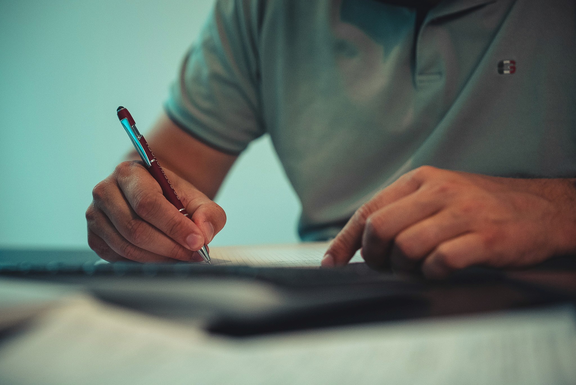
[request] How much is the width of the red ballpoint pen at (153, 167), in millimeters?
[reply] Around 9 millimeters.
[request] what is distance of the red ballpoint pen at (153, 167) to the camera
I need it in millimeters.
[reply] Around 306 millimeters.
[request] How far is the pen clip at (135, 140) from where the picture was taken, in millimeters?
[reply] Around 306 millimeters.
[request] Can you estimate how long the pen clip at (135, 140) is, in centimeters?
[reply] Around 3.9 centimeters.
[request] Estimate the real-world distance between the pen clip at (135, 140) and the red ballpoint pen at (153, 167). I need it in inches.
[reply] Around 0.9 inches.
